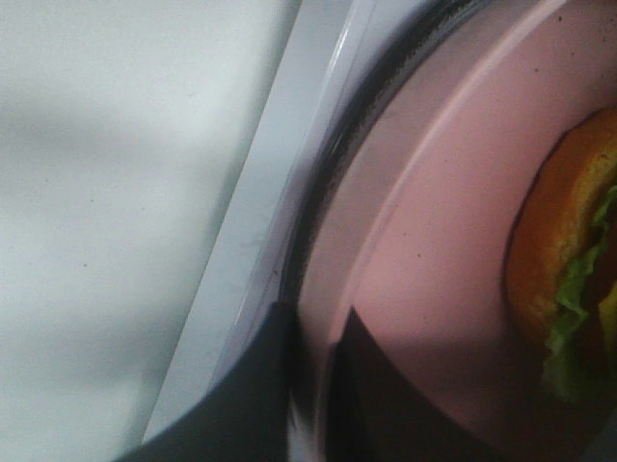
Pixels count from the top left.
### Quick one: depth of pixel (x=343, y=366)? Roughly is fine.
About 3 inches

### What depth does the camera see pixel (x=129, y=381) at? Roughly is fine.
About 8 inches

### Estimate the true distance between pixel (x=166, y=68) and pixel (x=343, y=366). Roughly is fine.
About 5 inches

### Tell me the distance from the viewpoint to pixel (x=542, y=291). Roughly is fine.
About 6 inches

